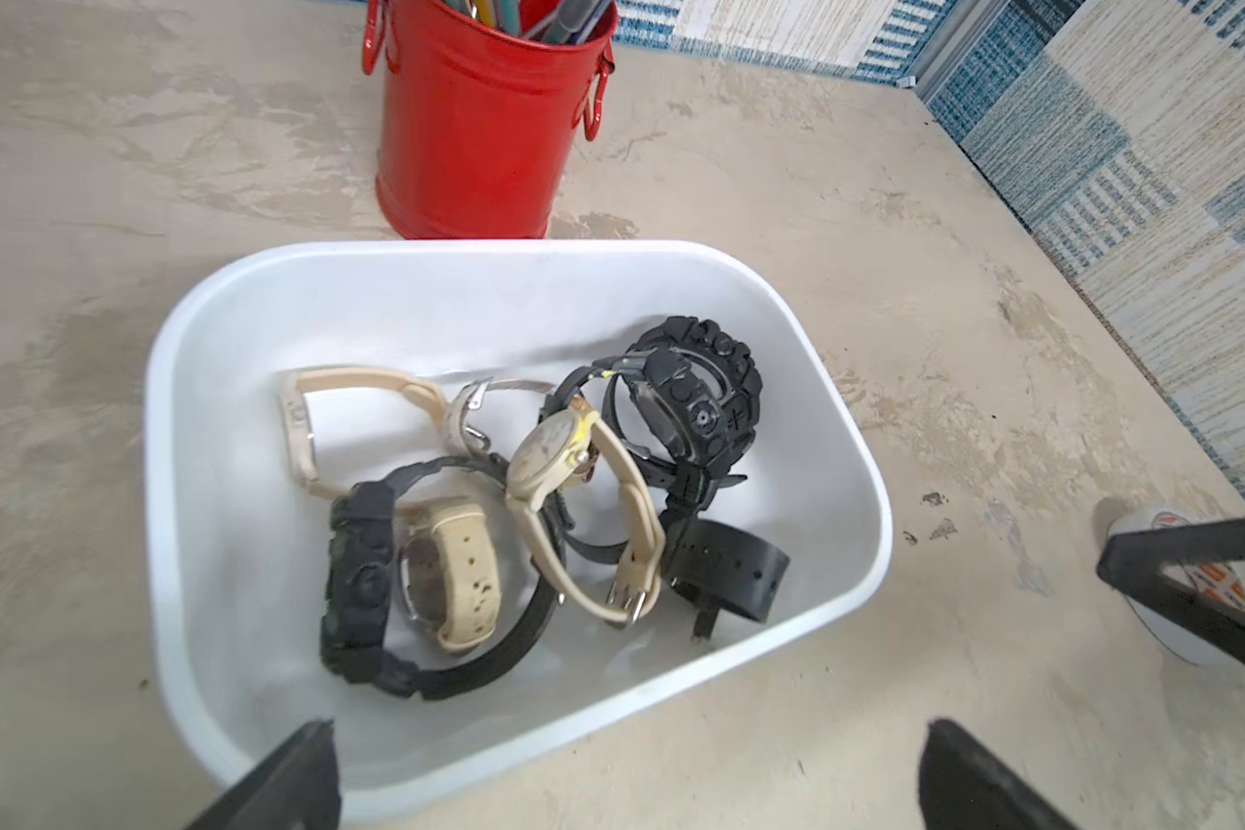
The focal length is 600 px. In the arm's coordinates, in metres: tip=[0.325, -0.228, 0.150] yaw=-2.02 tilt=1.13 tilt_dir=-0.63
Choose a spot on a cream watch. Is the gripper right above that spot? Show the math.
Cream watch: pixel (552, 452)
Where the gripper would land: (488, 809)
Offset right in the picture ≈ -0.005 m, after correcting for the viewing angle (in raw pixels, the point is right of the landing spot)
Offset up in the picture ≈ 0.087 m
Picture right, in the arm's axes = (cos(yaw), sin(yaw)) = (cos(-2.02), sin(-2.02)) = (-0.434, -0.901)
Picture up, in the arm's axes = (-sin(yaw), cos(yaw)) = (0.901, -0.434)
Move = offset right × picture right + offset up × picture up = -0.005 × (-0.434, -0.901) + 0.087 × (0.901, -0.434) = (0.081, -0.033) m
New position = tip + move = (0.325, -0.228) + (0.081, -0.033) = (0.406, -0.261) m
Distance to move = √(0.081² + (-0.033)²) = 0.087 m
Lined up (within 0.02 m)? 0.087 ≥ 0.02, so no
